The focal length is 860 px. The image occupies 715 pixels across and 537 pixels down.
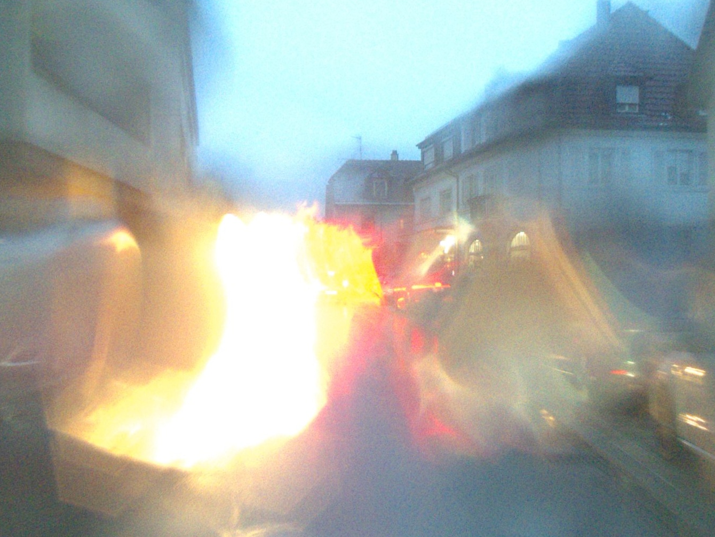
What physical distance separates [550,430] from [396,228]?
62.0m

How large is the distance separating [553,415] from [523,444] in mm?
1556

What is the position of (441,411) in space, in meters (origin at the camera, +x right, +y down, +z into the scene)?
(0.91, 1.48, 9.36)

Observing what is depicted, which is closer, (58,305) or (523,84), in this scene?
(58,305)

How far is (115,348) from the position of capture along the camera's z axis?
607 inches

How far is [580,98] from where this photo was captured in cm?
3788

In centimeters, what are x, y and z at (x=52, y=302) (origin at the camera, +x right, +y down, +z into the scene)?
(-450, 48, 1279)

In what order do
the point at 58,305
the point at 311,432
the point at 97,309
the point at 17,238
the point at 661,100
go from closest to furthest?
the point at 311,432, the point at 58,305, the point at 97,309, the point at 17,238, the point at 661,100

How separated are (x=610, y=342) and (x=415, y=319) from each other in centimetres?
1978

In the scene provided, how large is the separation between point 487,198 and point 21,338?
31.9m

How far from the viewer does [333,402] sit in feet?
32.1

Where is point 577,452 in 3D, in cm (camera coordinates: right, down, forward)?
(193, 154, 753)

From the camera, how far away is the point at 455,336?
19730mm

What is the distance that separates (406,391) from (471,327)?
9317 mm

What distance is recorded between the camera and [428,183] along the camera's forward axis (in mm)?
54928

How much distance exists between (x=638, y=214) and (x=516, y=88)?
810 centimetres

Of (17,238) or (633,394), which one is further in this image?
(17,238)

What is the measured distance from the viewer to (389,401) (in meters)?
9.74

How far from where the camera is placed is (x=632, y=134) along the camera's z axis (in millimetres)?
37790

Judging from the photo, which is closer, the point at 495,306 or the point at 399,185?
the point at 495,306

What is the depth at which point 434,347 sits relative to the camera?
28.7 m

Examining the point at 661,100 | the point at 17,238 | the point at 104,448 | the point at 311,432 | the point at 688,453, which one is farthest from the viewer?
the point at 661,100

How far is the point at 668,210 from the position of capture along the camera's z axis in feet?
125
